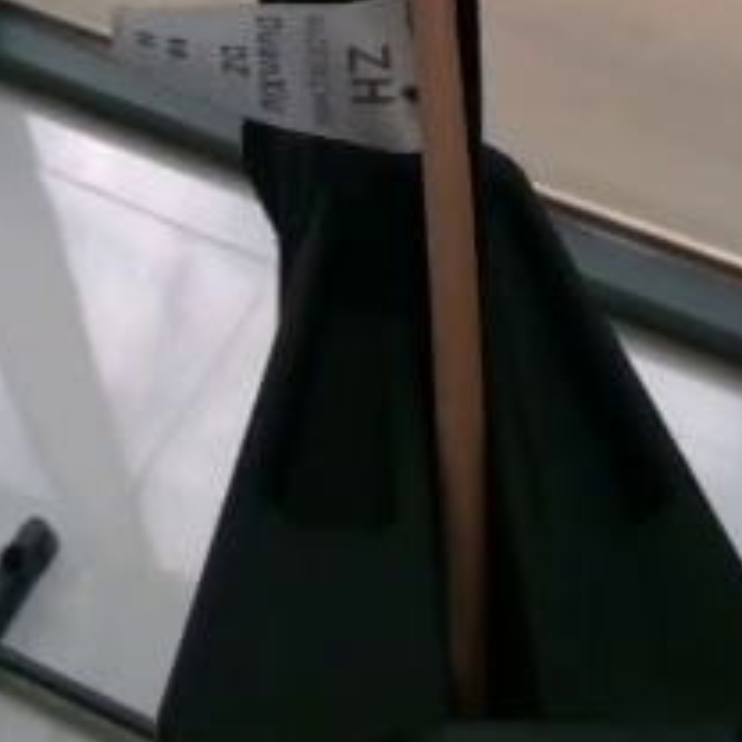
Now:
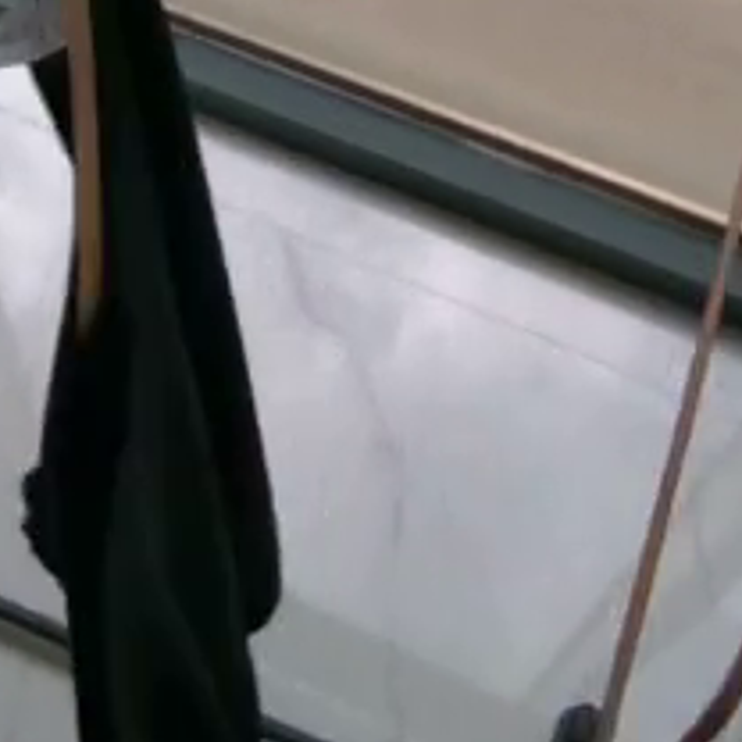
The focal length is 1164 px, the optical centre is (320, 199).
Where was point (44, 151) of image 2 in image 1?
[146, 232]
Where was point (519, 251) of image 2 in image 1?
[648, 341]
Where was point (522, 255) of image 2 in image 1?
[652, 345]
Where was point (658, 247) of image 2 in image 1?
out of view
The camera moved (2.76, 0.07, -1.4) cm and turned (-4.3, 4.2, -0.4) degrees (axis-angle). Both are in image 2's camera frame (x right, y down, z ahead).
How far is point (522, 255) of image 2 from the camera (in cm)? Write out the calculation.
Match in image 1: (652, 345)
Lens distortion: small
Corrected for the turn = (652, 345) rotated by (4.3, -4.2, 0.4) degrees = (559, 257)
Disparity in x = 559 - 522 = 37 px
Pixels from centre = 559 - 320 = 239 px
Depth = (focal length * move right - pixels from centre * move ahead) / disparity = (1164 * 2.76 - 239 * (-1.4)) / 37 = (3212.64 - (-334.6)) / 37 = 3547.24 / 37 = 95.9 cm
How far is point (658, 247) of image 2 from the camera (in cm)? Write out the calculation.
Match in image 1: out of view, so can't triangulate
Estimated depth: about 94.0 cm
